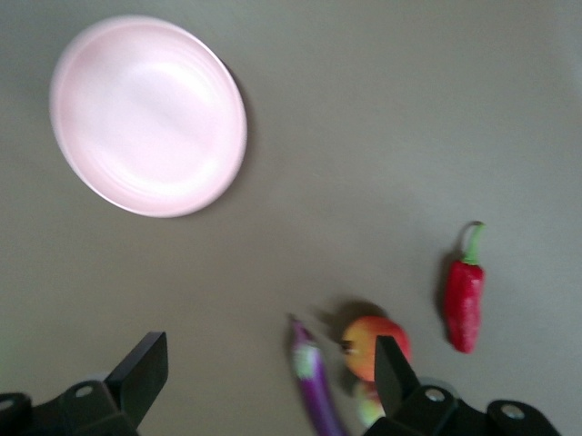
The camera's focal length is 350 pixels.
**Question:** Which direction, right or left as seen by the camera, moves the apple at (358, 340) horizontally farther from the red chili pepper at (466, 282)? Return JSON.
**Answer:** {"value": "left"}

**Question:** If the robot visits the apple first and then the red chili pepper at (466, 282), which way does it travel between them, left or right? Return JSON.
**Answer:** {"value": "right"}

**Question:** Suppose the image were accidentally flipped left-to-right. On which side of centre would the pink plate at (148, 118) then be, left or right? Return JSON.
**Answer:** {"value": "right"}

